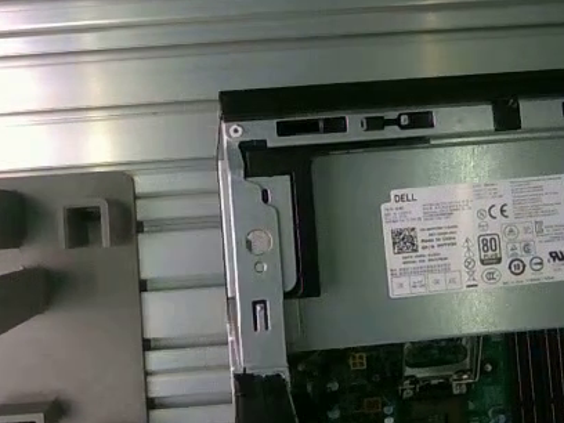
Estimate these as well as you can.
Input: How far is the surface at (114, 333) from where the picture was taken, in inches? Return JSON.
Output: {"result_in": 14.1}
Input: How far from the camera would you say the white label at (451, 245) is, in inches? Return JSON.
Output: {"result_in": 8.9}
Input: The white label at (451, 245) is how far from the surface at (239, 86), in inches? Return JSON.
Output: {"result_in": 8.0}
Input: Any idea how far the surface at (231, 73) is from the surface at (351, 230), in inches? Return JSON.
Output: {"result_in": 7.6}
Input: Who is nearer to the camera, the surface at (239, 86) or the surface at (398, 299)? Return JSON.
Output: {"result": "surface at (398, 299)"}
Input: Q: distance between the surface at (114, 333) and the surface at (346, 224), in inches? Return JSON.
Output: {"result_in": 8.2}
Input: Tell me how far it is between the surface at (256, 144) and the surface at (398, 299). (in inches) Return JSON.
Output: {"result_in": 3.3}
